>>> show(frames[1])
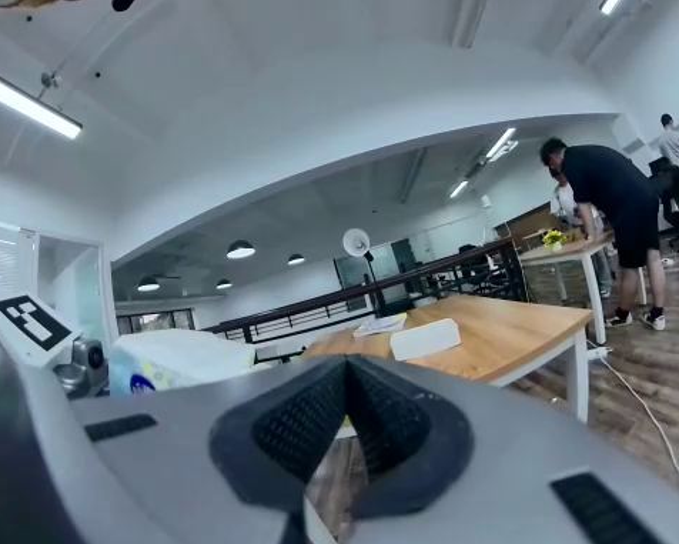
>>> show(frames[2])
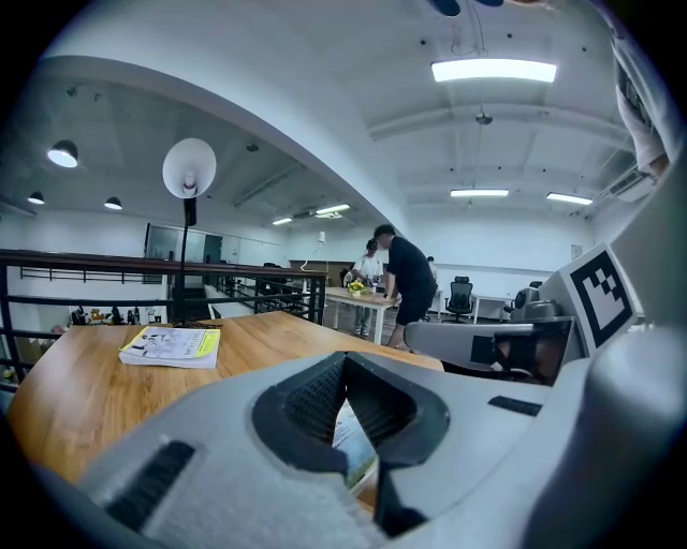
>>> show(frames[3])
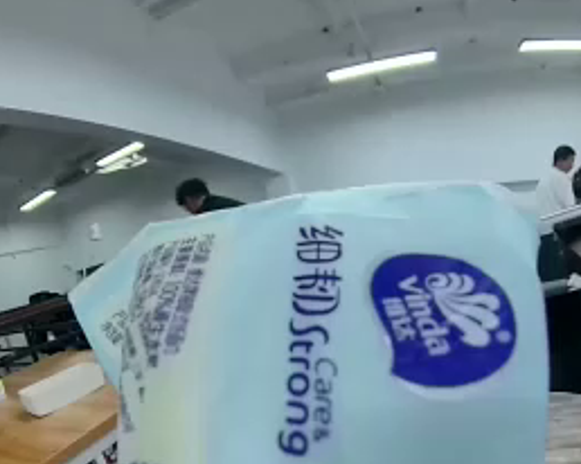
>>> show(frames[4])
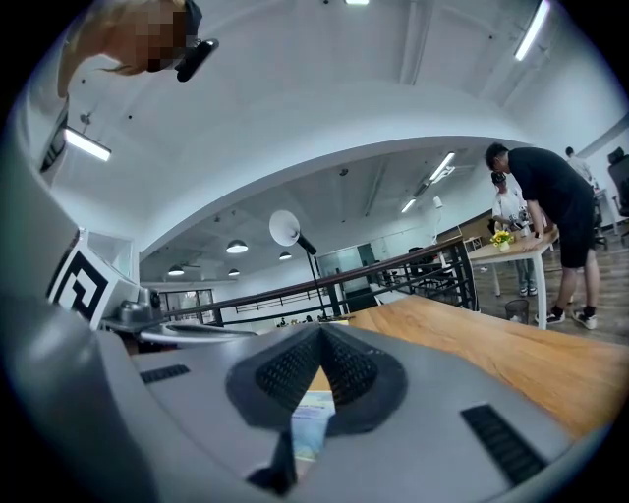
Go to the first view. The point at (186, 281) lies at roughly 5.25 m from the camera.
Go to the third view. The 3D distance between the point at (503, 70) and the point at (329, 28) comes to 2.57 m.
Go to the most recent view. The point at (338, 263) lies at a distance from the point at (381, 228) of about 2.46 m.
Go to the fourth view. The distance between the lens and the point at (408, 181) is 4.35 m.
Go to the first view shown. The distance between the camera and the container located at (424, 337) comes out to 0.66 m.
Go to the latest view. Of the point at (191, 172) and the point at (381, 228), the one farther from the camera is the point at (381, 228).
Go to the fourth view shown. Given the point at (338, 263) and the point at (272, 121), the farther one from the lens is the point at (338, 263).
